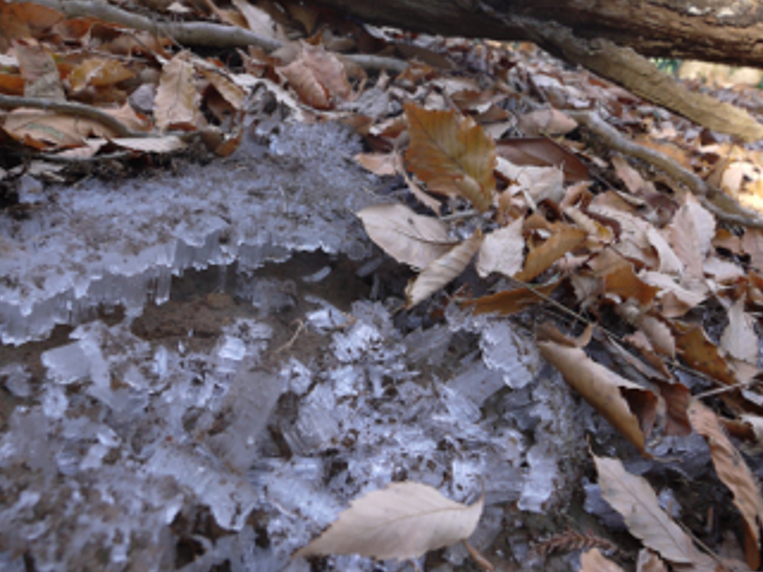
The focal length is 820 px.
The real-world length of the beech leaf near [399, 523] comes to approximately 8 cm.
